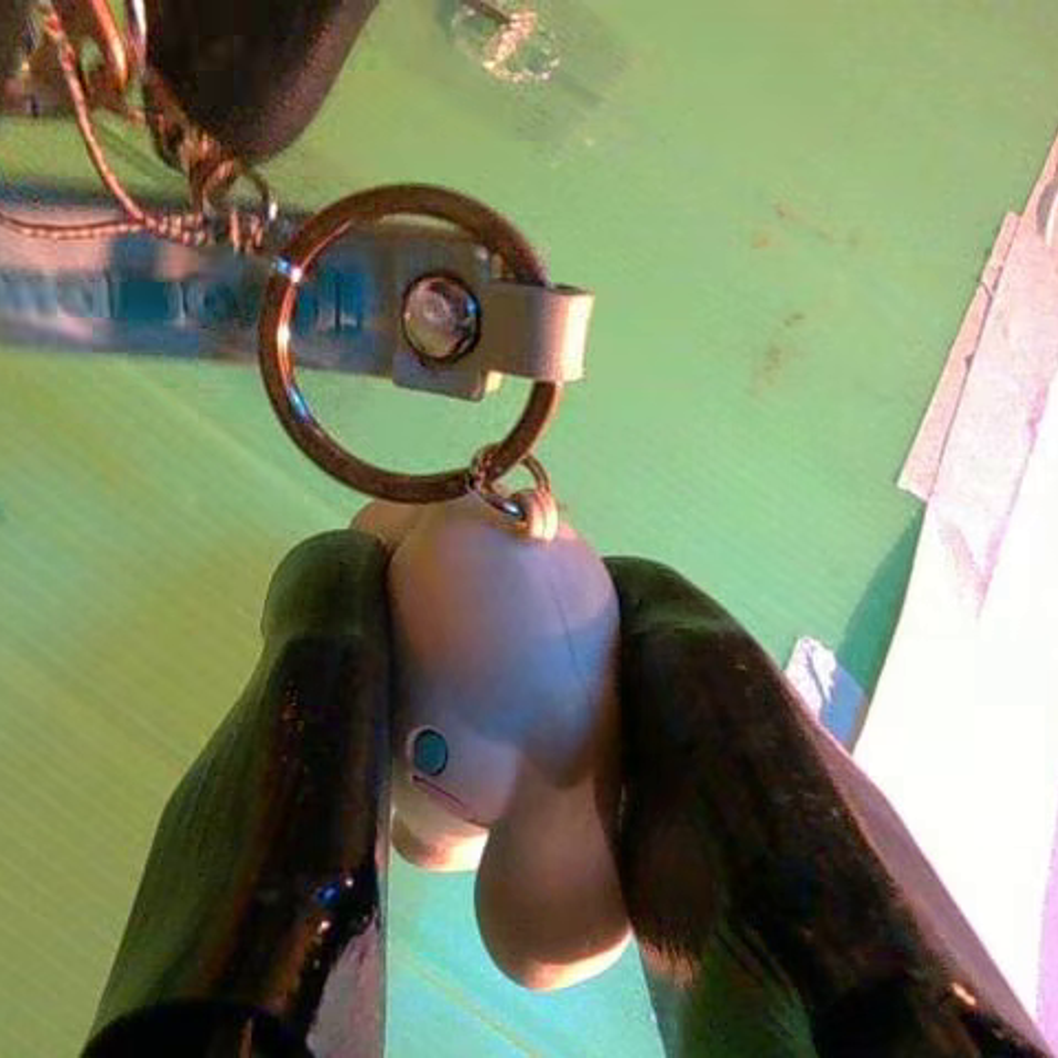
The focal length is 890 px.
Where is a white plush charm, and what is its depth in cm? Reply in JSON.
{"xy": [505, 618], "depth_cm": 7.9}
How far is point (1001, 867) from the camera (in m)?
0.173
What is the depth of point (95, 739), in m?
0.139
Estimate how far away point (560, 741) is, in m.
0.078
